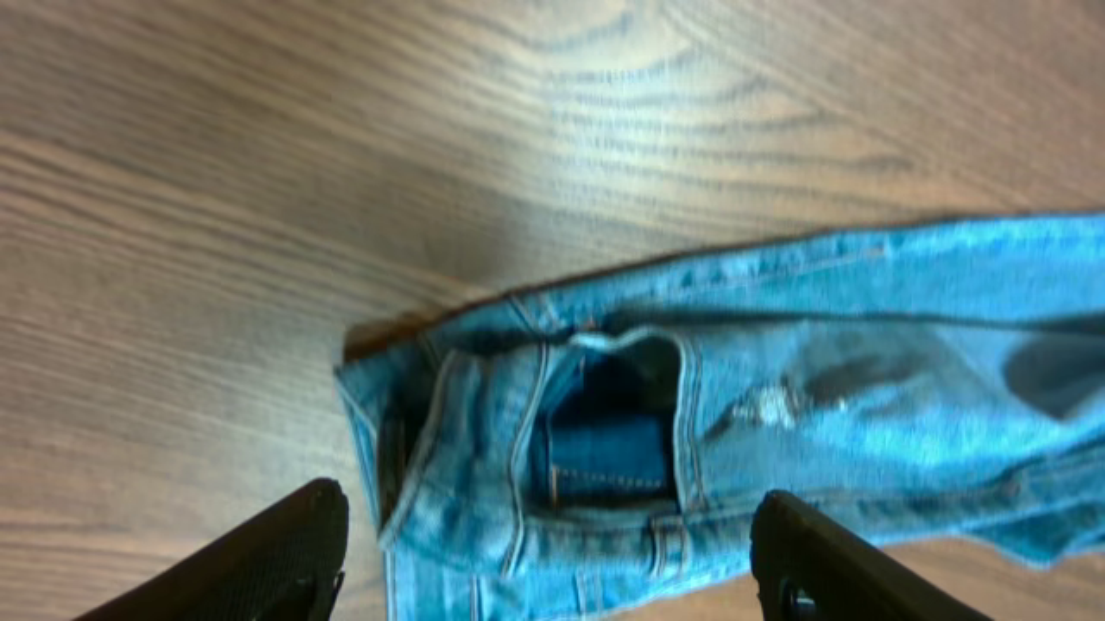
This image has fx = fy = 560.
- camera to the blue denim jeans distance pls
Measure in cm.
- roughly 25.4 cm
